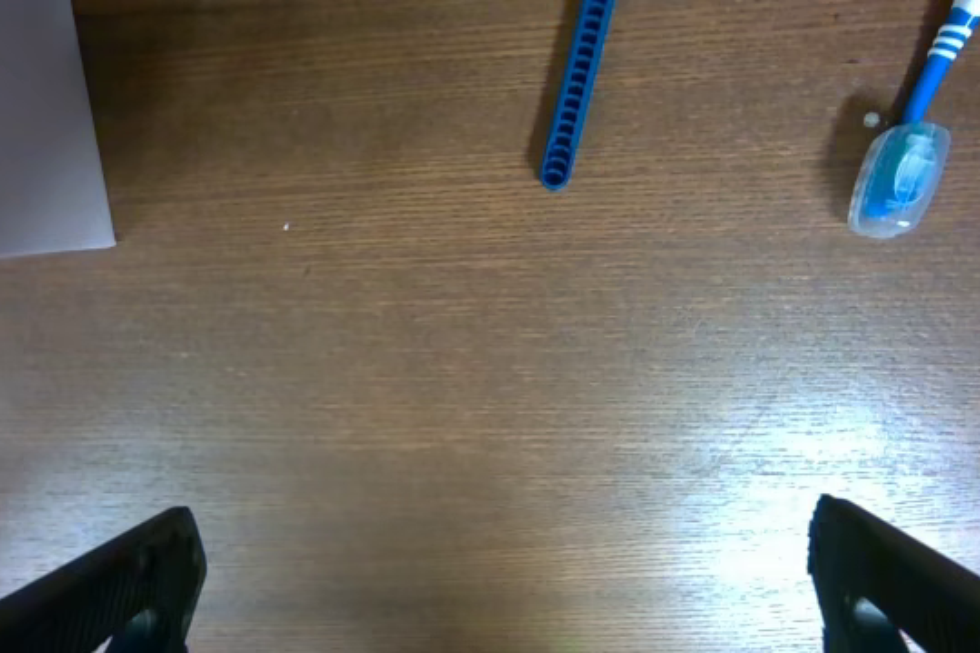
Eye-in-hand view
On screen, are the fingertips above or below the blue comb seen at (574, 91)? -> below
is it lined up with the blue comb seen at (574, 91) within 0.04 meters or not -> no
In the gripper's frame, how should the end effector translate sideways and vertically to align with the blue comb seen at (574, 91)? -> 3.2 centimeters to the right / 6.0 centimeters up
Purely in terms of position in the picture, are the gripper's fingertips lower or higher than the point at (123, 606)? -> higher
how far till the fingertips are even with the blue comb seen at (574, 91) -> roughly 15.6 centimeters
